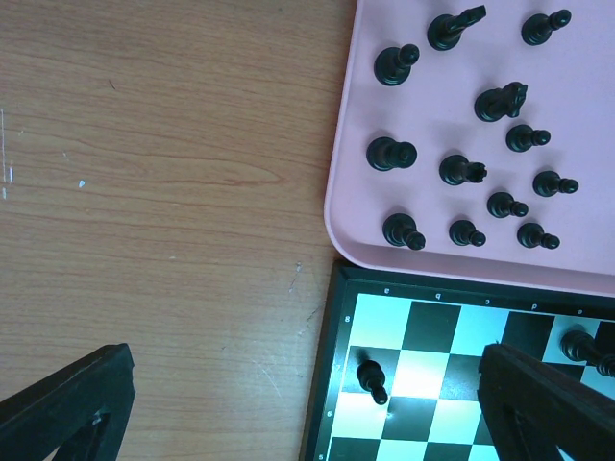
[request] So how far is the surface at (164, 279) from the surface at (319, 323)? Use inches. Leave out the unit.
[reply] 3.8
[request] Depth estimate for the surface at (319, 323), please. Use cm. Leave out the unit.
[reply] 23.5
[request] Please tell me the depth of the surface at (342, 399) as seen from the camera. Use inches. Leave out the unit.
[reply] 9.0
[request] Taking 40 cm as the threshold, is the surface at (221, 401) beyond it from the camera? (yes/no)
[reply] no
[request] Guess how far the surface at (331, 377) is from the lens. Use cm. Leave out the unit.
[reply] 22.5
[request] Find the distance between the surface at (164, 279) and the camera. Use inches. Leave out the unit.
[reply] 8.6
